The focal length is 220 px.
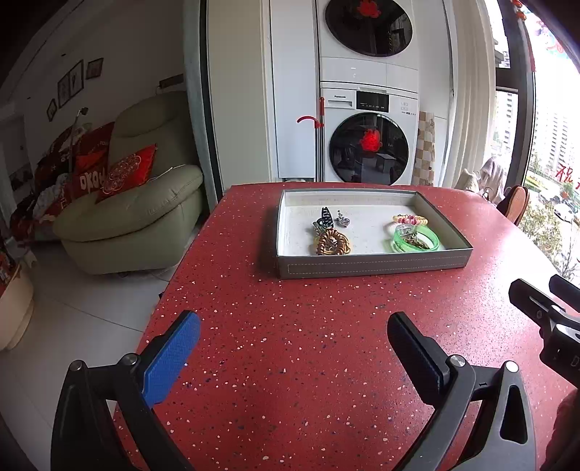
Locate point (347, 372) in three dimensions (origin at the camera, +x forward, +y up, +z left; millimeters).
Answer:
(178, -115, -50)

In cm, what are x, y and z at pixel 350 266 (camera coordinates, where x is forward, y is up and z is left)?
(26.8, -2.3, -7.2)

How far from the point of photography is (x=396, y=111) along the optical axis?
3.342ft

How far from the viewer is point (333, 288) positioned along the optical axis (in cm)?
26.6

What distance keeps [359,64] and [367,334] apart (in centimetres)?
131.9

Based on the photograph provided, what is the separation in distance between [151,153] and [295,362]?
4.804ft

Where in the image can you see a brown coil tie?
(331, 244)

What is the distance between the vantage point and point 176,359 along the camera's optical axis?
0.079 meters

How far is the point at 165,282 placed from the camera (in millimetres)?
1053

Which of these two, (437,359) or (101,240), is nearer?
(437,359)

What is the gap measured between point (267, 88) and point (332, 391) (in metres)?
1.151

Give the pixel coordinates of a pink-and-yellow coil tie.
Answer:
(409, 219)

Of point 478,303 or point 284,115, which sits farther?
point 284,115

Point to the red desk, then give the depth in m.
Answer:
(290, 344), 0.208 m

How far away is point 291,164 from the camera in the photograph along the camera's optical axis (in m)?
1.323

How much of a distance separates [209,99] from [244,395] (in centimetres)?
112.4

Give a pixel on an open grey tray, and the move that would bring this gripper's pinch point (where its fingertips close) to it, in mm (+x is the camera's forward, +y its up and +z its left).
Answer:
[373, 266], offset (137, 11, -102)

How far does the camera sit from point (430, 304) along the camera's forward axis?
230 mm

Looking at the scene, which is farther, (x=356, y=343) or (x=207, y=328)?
(x=207, y=328)

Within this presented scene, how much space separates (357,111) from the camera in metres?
1.056

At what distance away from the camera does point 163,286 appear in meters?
1.029
